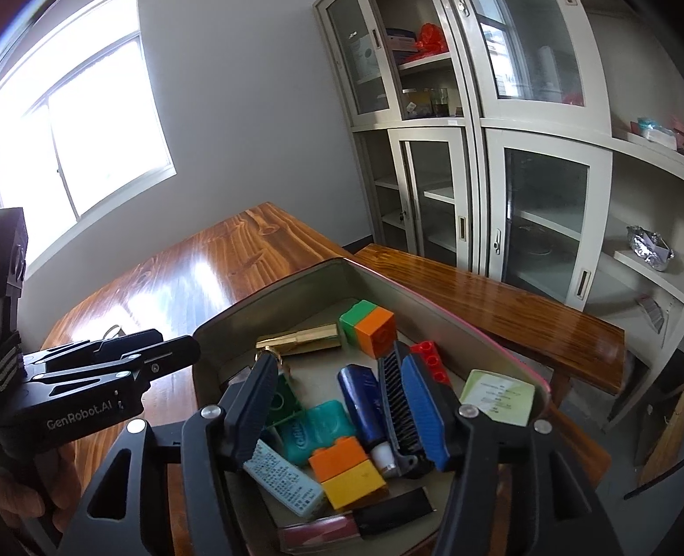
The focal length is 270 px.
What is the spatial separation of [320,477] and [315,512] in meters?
0.025

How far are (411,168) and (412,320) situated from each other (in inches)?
42.88

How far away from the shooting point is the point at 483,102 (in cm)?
62.8

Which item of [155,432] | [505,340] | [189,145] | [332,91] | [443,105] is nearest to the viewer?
[155,432]

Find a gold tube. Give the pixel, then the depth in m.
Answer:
(300, 339), 0.244 m

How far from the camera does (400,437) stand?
13.5 cm

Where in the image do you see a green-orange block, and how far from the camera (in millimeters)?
[369,327], 220 millimeters

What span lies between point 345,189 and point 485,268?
0.920 metres

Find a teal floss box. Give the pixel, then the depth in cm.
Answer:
(320, 431), 16.3 cm

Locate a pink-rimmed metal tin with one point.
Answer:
[274,288]

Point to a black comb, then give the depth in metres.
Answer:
(399, 407), 0.155 metres

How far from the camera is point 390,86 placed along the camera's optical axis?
933mm

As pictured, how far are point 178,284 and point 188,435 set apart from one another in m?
0.519

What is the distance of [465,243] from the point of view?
3.381 feet

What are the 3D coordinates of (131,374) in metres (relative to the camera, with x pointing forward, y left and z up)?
(0.084, 0.089, -0.040)

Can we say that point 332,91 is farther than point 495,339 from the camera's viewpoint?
Yes

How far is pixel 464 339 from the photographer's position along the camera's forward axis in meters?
0.172

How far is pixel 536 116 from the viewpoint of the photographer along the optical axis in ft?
1.634

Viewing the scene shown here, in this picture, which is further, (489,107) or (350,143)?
(350,143)

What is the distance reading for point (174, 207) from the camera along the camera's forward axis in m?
1.151

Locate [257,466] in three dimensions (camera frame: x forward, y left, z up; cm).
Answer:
(13.9, 5.5, -12.2)

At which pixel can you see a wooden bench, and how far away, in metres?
(498, 297), 0.681 metres

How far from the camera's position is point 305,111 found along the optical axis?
1.247 metres
